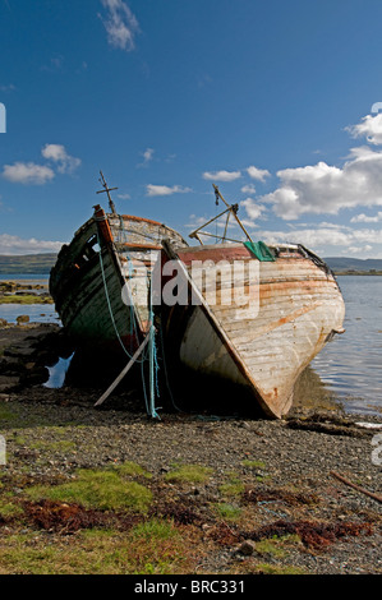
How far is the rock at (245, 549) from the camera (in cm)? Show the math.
Edge pixels: (237, 549), (255, 549)
Actual span ≈ 19.0 cm
Span in pixels = 255 - 237 = 18 px
Focal length ≈ 380 px
Distance = focal length · actual span / span in pixels = 380 · 19.0 / 18 = 401.1 cm
